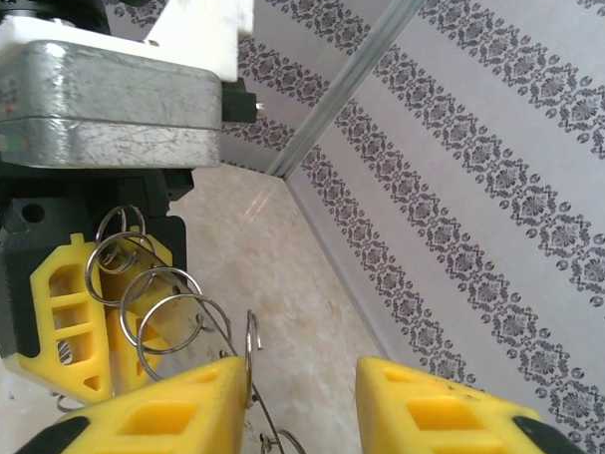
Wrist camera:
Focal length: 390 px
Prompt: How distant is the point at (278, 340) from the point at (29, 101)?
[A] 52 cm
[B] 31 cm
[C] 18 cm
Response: A

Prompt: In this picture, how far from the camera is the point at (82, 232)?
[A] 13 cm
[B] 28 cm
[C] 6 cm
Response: A

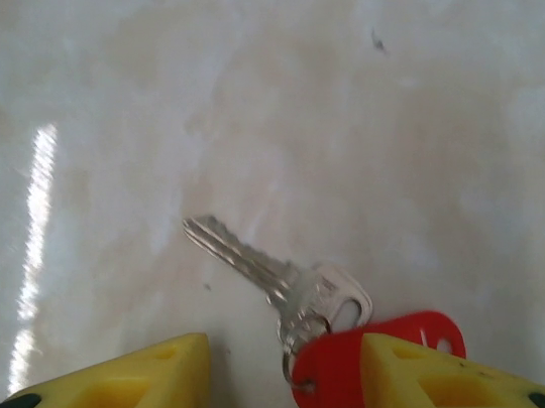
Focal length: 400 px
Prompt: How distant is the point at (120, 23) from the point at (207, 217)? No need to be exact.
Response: 6 cm

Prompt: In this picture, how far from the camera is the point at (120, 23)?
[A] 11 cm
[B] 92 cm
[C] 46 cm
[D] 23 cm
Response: A

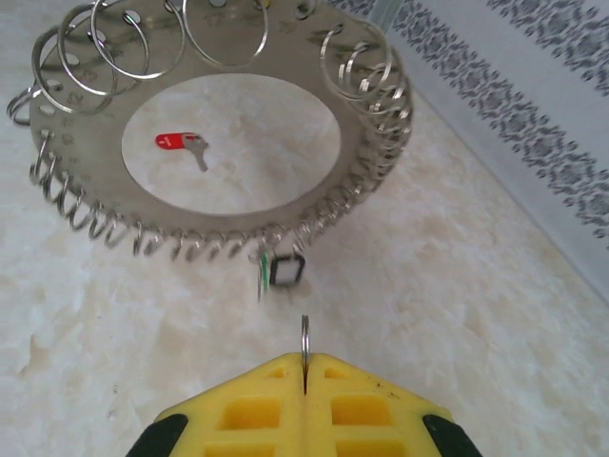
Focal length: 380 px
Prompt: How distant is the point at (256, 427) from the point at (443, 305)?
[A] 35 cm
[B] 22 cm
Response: A

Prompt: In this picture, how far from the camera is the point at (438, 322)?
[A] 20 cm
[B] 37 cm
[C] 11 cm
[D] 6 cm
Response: B

